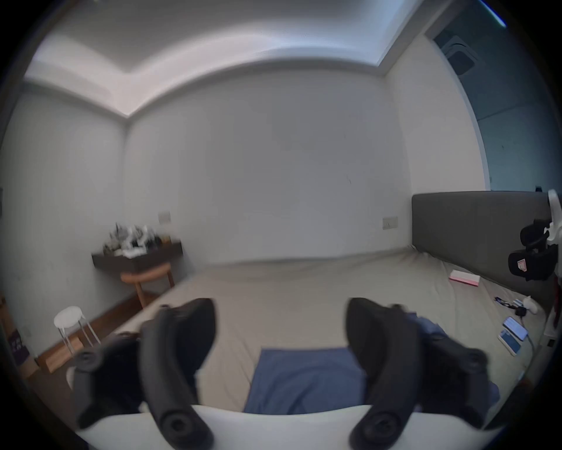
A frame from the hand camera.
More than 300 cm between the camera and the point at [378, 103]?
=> no
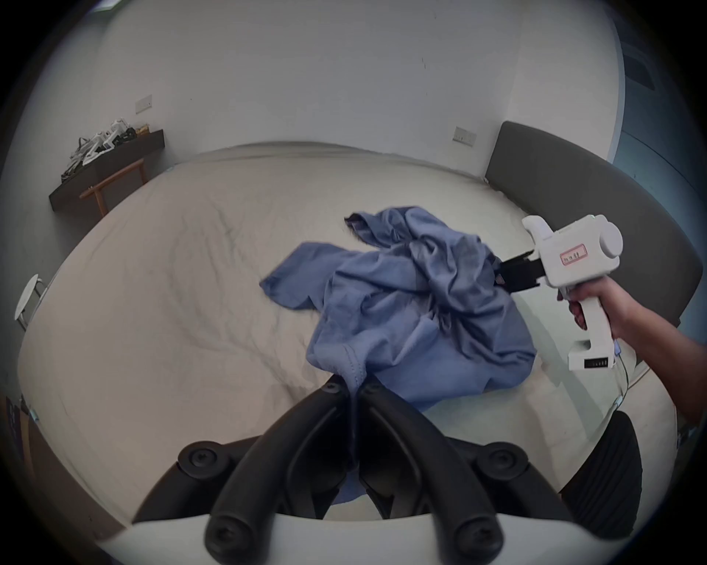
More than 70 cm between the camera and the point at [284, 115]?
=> yes
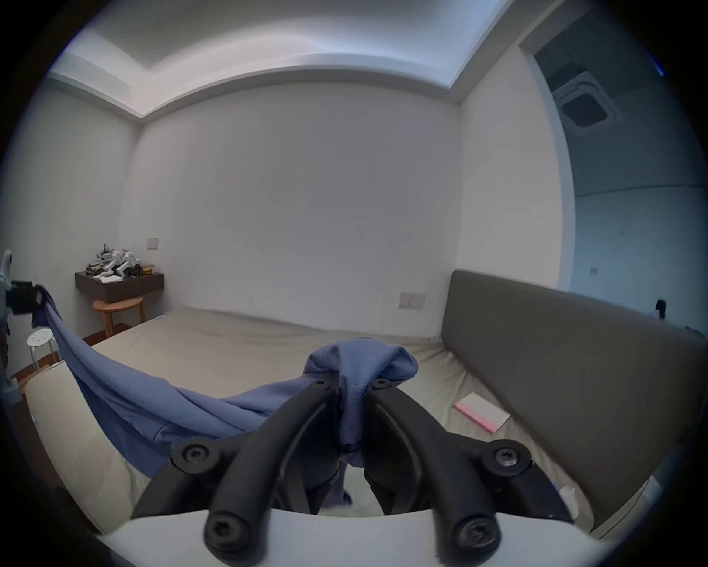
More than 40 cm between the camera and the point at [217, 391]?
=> yes
